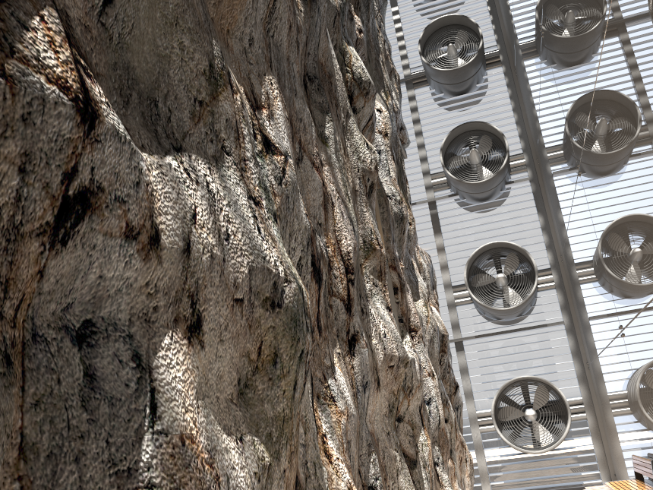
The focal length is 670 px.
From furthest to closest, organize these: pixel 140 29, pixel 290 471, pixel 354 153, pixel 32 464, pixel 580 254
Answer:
pixel 580 254 > pixel 354 153 > pixel 290 471 > pixel 140 29 > pixel 32 464

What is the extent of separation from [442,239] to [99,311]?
49.8 feet

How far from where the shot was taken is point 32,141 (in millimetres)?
2056

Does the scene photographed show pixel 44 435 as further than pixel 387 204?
No

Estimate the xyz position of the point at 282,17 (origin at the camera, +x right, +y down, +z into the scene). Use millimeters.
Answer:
(-372, -1931, 5706)

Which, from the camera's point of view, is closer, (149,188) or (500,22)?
(149,188)

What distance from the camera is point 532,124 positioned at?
16.2m

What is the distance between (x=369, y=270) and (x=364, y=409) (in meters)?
1.89

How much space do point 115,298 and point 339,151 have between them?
479cm

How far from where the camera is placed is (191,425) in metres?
2.65

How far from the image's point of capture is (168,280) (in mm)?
2781

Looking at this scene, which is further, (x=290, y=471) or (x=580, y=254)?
(x=580, y=254)

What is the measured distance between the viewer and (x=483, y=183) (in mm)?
15954

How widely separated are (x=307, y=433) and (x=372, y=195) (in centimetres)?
417

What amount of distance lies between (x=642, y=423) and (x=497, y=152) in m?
8.13

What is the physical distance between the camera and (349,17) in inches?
411

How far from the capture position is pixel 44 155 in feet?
6.91

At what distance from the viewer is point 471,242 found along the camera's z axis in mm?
17128

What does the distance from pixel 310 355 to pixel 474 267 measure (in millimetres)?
12977

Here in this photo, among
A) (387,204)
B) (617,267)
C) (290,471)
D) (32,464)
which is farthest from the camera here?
(387,204)

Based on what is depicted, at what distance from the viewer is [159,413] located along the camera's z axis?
8.18 ft

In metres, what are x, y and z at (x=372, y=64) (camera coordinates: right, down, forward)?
(0.83, -3.25, 12.18)

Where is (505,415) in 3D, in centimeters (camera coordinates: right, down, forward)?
(393, 374, 1498)
